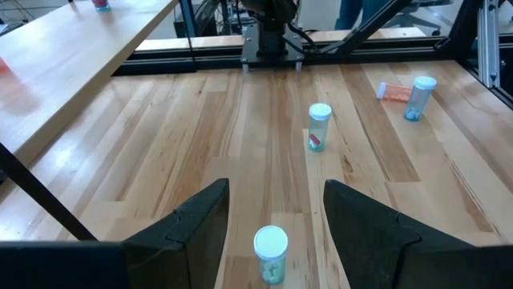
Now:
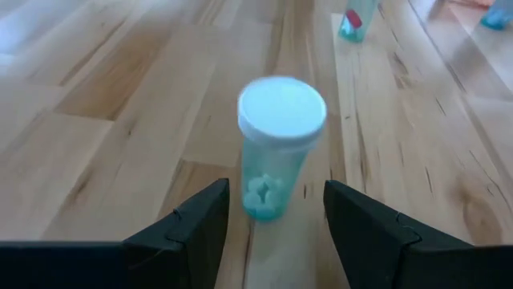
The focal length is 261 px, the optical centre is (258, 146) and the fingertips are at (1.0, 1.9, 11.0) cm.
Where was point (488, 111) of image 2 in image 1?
[403, 194]
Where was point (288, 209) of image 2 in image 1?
[286, 277]
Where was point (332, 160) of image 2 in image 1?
[307, 243]
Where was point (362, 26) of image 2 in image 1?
[321, 143]
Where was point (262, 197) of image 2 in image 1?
[271, 272]
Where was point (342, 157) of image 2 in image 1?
[313, 240]
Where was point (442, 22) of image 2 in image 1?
[377, 121]
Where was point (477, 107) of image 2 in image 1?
[395, 191]
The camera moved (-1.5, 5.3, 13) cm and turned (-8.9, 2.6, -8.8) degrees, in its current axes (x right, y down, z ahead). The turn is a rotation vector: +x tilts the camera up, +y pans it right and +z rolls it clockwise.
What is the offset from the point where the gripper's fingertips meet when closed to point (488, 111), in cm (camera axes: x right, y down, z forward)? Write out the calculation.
Match in image 1: (403, 194)
Lens distortion: small
Corrected for the turn = (403, 194) rotated by (8.9, -2.6, 8.8) degrees = (379, 172)
Parallax in x = 379 - 488 = -109 px
Pixels from centre = 379 - 258 = 121 px
Depth = (focal length · move right - pixels from centre · move ahead) / parallax = (261 · (-1.5) - 121 · 13) / (-109) = (-391.5 - 1573) / (-109) = -1964.5 / (-109) = 18.0 cm
Right of the camera ≈ 16.1 cm
Down from the camera ≈ -2.4 cm
From the fingertips = (right, down, depth) - fingertips = (16.1, -2.4, 18.0) - (1.0, 1.9, 11.0) = (15.1, -4.3, 7.0) cm
Would closing now pinch that exact spot? no
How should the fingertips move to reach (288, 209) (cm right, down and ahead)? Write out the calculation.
Match in image 1: (286, 277)
Lens distortion: small
Corrected for the turn = (286, 277) rotated by (8.9, -2.6, 8.8) degrees = (257, 231)
Parallax in x = 257 - 288 = -31 px
Pixels from centre = 257 - 258 = -1 px
Depth = (focal length · move right - pixels from centre · move ahead) / parallax = (261 · (-1.5) - (-1) · 13) / (-31) = (-391.5 - (-13)) / (-31) = -378.5 / (-31) = 12.2 cm
Right of the camera = (x - centre x) · depth / focal length = (288 - 258) · 12.2 / 261 = 1.4 cm
Down from the camera = (y - centre y) · depth / focal length = (209 - 146) · 12.2 / 261 = 2.9 cm
From the fingertips = (right, down, depth) - fingertips = (1.4, 2.9, 12.2) - (1.0, 1.9, 11.0) = (0.4, 1.0, 1.2) cm
Would closing now pinch that exact spot? maybe
